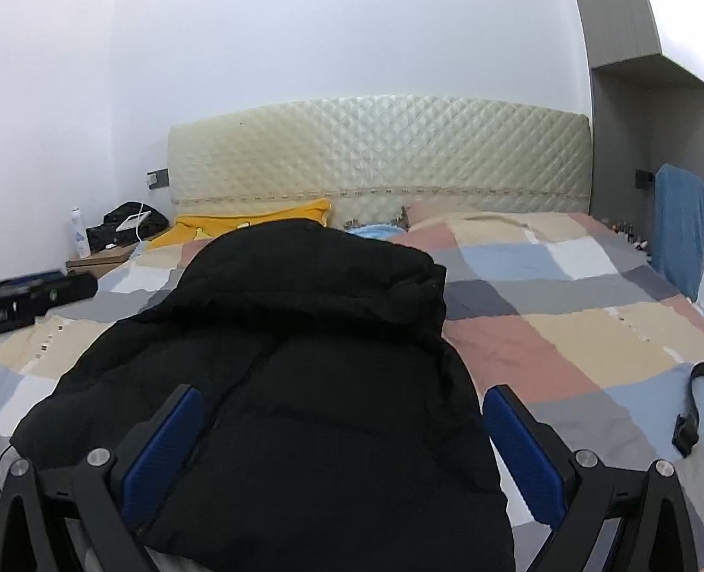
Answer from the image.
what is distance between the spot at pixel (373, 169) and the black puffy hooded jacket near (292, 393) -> Close to 38.6 inches.
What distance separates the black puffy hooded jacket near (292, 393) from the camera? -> The black puffy hooded jacket near (292, 393) sits about 13.3 inches away.
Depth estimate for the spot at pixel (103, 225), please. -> It's about 48.5 inches away.
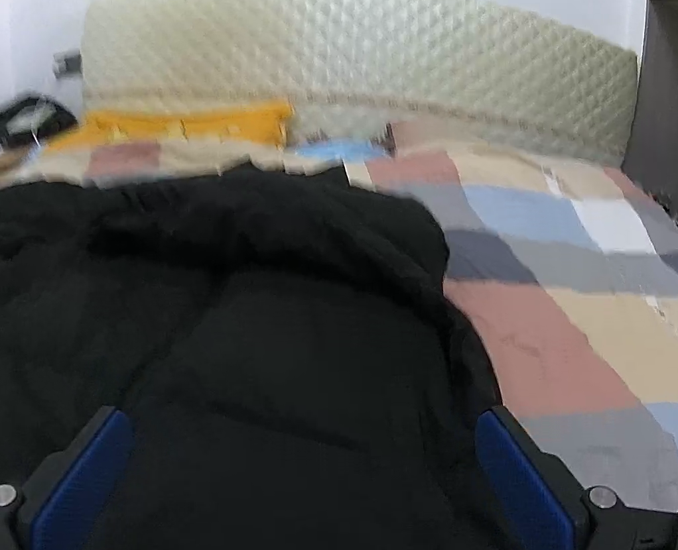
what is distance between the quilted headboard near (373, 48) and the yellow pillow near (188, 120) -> Close to 21.0 inches.
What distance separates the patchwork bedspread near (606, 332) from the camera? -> The patchwork bedspread near (606, 332) sits about 18.2 inches away.
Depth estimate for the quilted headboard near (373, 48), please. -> It's about 38.9 inches away.
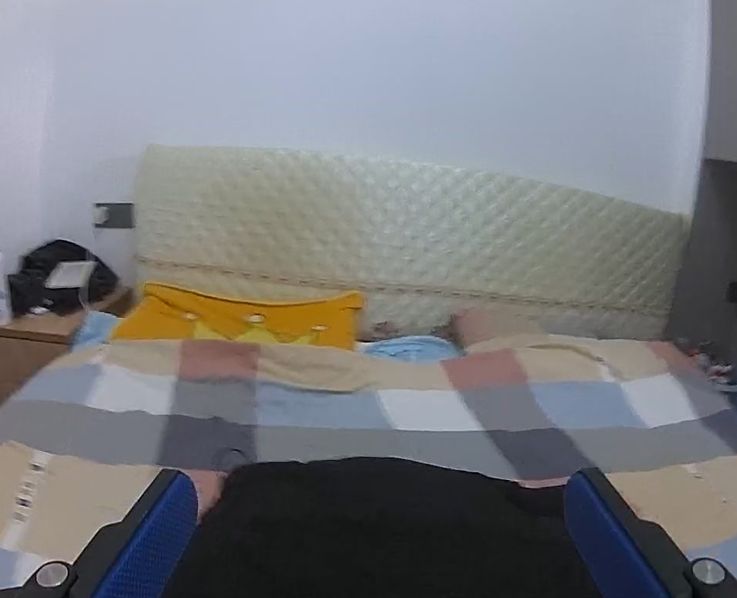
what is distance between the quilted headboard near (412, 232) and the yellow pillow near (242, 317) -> Close to 20.8 inches.
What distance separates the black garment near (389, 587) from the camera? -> The black garment near (389, 587) sits about 14.5 inches away.
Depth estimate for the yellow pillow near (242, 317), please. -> It's about 46.9 inches away.
